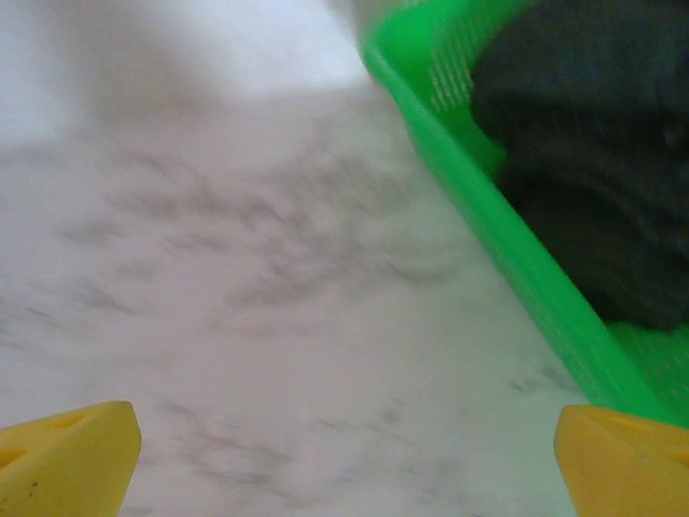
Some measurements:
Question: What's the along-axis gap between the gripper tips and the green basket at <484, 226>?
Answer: 4.6 inches

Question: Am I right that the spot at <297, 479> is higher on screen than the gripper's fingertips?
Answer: no

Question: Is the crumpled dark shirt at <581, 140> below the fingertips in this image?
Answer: no

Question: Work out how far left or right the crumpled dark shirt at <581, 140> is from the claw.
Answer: right by 5.5 inches

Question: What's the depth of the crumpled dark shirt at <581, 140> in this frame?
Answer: 10.0 inches

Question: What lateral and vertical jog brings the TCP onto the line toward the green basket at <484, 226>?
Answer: right by 2.5 inches, then up by 0.2 inches

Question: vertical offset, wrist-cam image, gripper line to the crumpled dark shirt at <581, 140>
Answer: up by 1.3 inches

